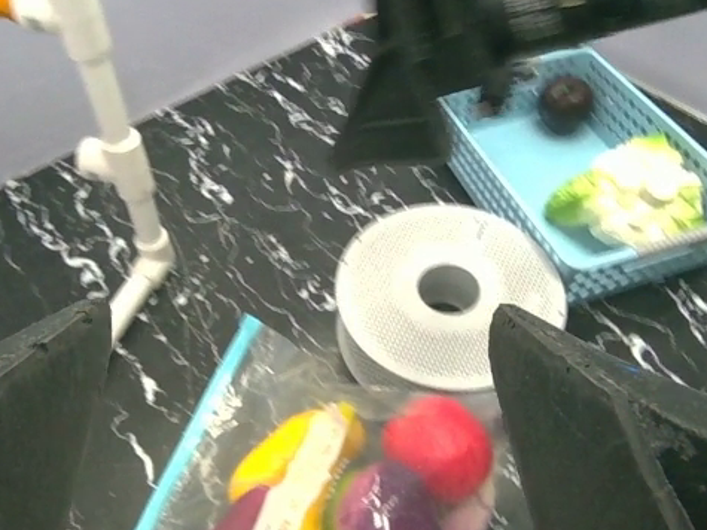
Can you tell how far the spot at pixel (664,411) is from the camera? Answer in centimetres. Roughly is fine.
9 centimetres.
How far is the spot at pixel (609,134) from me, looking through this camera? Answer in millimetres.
769 millimetres.
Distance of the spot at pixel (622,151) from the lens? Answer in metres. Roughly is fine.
0.66 metres.
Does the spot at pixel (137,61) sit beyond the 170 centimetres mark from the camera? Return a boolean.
False
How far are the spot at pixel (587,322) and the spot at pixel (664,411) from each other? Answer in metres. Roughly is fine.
0.58 metres.
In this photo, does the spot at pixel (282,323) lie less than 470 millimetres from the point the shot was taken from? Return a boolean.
False
